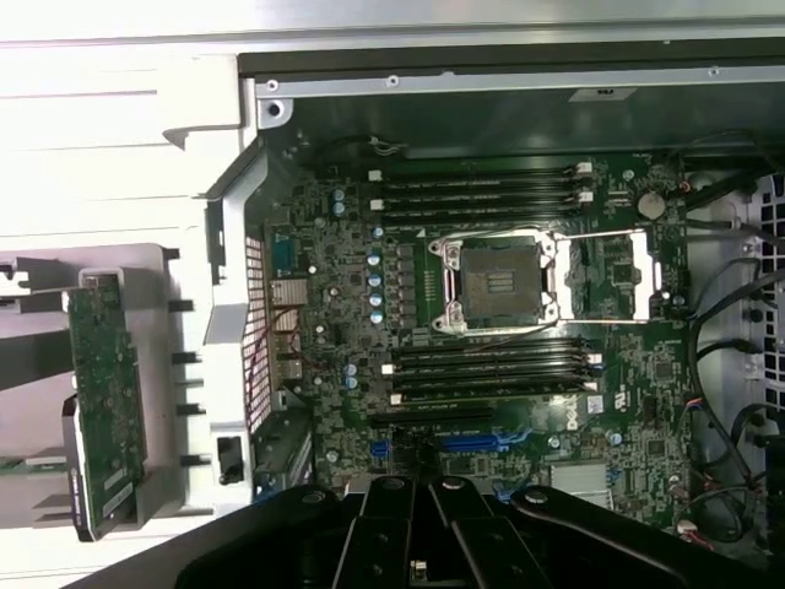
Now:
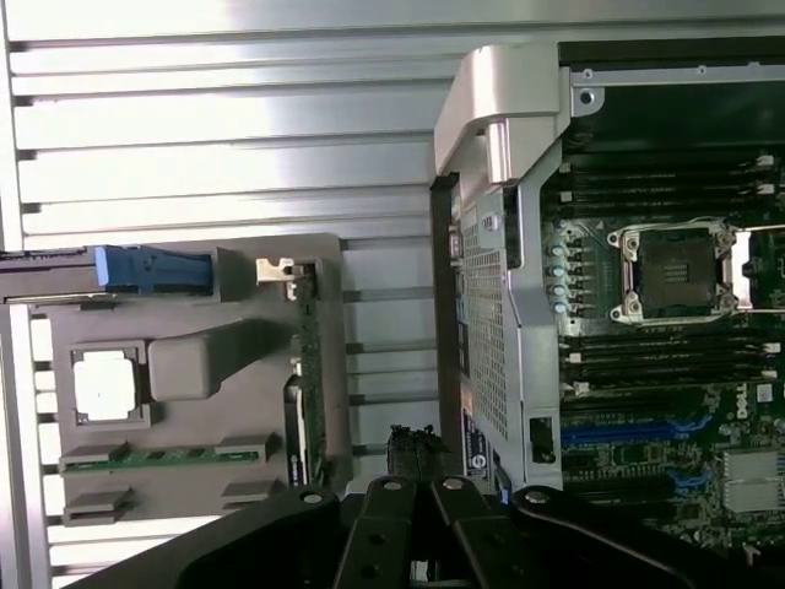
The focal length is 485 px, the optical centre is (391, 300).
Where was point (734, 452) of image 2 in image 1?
[563, 464]
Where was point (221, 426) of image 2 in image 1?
[45, 436]
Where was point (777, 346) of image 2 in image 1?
[597, 357]
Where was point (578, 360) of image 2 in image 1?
[390, 371]
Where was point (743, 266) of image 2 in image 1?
[566, 276]
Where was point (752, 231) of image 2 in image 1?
[573, 239]
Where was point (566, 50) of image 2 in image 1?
[245, 62]
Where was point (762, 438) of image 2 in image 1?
[593, 450]
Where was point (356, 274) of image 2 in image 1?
[181, 283]
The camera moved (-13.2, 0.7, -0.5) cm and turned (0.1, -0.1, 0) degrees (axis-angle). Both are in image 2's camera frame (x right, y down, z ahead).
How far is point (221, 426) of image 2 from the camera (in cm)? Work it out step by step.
In image 1: (45, 436)
Lens distortion: small
Without the rotation = (45, 436) rotated by (-0.1, 0.1, 0) degrees = (46, 437)
Parallax in x = 46 - 221 = -175 px
Pixels from centre = 46 - 391 = -345 px
Depth = (focal length × move right - pixels from centre × move ahead) / parallax = (485 × (-13.2) - (-345) × (-0.5)) / (-175) = (-6402 - 172.5) / (-175) = -6574.5 / (-175) = 37.6 cm
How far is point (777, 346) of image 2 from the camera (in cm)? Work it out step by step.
In image 1: (597, 357)
Lens distortion: small
Without the rotation = (597, 357) rotated by (-0.1, 0.1, 0) degrees = (598, 358)
Parallax in x = 598 - 777 = -179 px
Pixels from centre = 598 - 391 = 207 px
Depth = (focal length × move right - pixels from centre × move ahead) / parallax = (485 × (-13.2) - 207 × (-0.5)) / (-179) = (-6402 - (-103.5)) / (-179) = -6298.5 / (-179) = 35.2 cm
